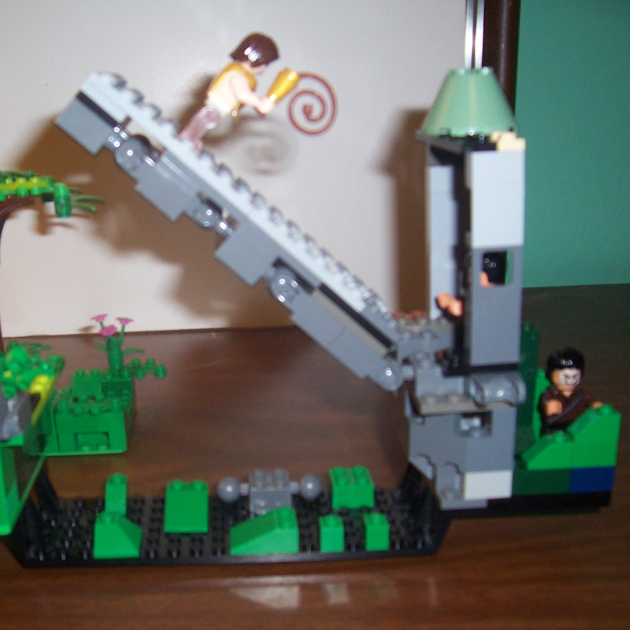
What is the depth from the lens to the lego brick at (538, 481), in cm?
29.1
